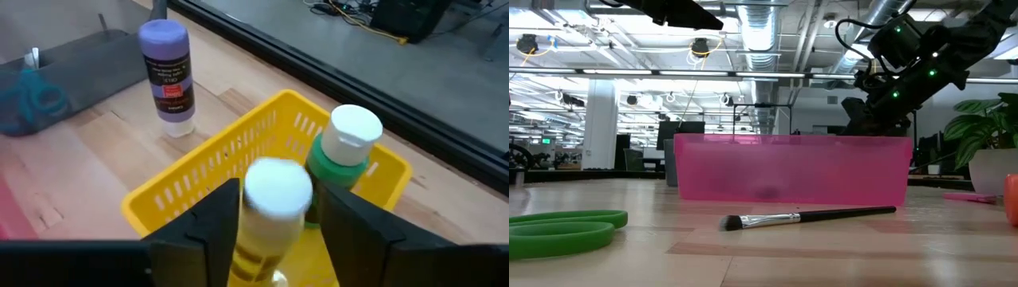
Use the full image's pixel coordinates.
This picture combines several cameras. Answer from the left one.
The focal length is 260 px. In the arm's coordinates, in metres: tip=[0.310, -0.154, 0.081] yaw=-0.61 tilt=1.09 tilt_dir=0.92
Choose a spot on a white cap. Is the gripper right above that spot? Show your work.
White cap: pixel (276, 187)
Spot straight below the gripper: (279, 188)
Gap right in the image ≈ -0.002 m
Gap up in the image ≈ -0.003 m
Image right, in the arm's axes = (cos(yaw), sin(yaw)) = (cos(-0.61), sin(-0.61)) = (0.820, -0.573)
Image up, in the arm's axes = (-sin(yaw), cos(yaw)) = (0.573, 0.820)
Move = gap right · image right + gap up · image up = -0.002 · (0.820, -0.573) + (-0.003) · (0.573, 0.820) = (-0.003, -0.001) m
New position = tip + move = (0.310, -0.154) + (-0.003, -0.001) = (0.307, -0.155) m
Length of the move = √((-0.003)² + (-0.001)²) = 0.003 m
Lined up (within 0.02 m)? 0.003 < 0.02, so yes
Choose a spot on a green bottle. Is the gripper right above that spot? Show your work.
Green bottle: pixel (342, 151)
Spot straight below the gripper: (279, 188)
Gap right in the image ≈ 0.036 m
Gap up in the image ≈ 0.029 m
Image right, in the arm's axes = (cos(yaw), sin(yaw)) = (cos(-0.61), sin(-0.61)) = (0.820, -0.573)
Image up, in the arm's axes = (-sin(yaw), cos(yaw)) = (0.573, 0.820)
Move = gap right · image right + gap up · image up = 0.036 · (0.820, -0.573) + 0.029 · (0.573, 0.820) = (0.046, 0.003) m
New position = tip + move = (0.310, -0.154) + (0.046, 0.003) = (0.356, -0.151) m
Length of the move = √(0.046² + 0.003²) = 0.046 m
Lined up (within 0.02 m)? 0.046 ≥ 0.02, so no
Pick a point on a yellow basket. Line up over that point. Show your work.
Yellow basket: pixel (199, 172)
Spot straight below the gripper: (279, 188)
Gap right in the image ≈ -0.045 m
Gap up in the image ≈ 0.043 m
Image right, in the arm's axes = (cos(yaw), sin(yaw)) = (cos(-0.61), sin(-0.61)) = (0.820, -0.573)
Image up, in the arm's axes = (-sin(yaw), cos(yaw)) = (0.573, 0.820)
Move = gap right · image right + gap up · image up = -0.045 · (0.820, -0.573) + 0.043 · (0.573, 0.820) = (-0.012, 0.061) m
New position = tip + move = (0.310, -0.154) + (-0.012, 0.061) = (0.298, -0.093) m
Length of the move = √((-0.012)² + 0.061²) = 0.062 m
Lined up already (within 0.02 m)? 0.062 ≥ 0.02, so no
